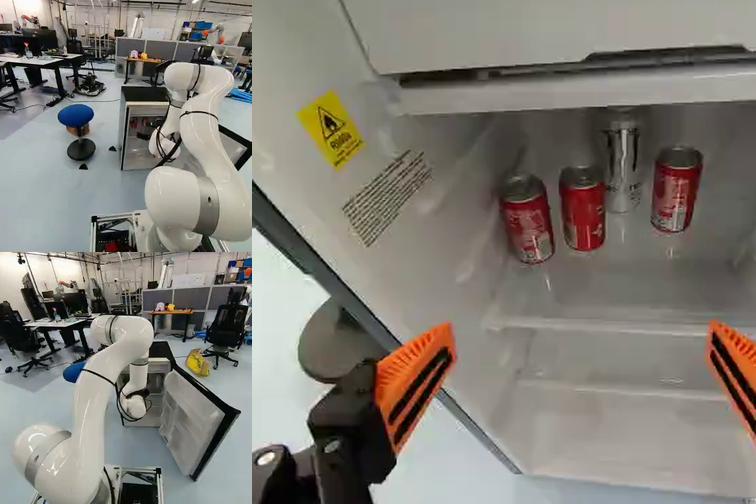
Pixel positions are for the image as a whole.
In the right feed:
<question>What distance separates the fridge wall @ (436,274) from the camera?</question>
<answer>around 29.9 cm</answer>
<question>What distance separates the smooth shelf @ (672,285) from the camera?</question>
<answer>around 53.6 cm</answer>
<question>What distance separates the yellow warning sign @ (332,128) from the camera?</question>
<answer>around 20.4 cm</answer>
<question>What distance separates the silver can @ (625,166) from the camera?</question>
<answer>around 41.3 cm</answer>
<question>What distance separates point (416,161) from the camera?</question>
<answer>around 27.0 cm</answer>
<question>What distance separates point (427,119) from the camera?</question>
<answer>around 28.0 cm</answer>
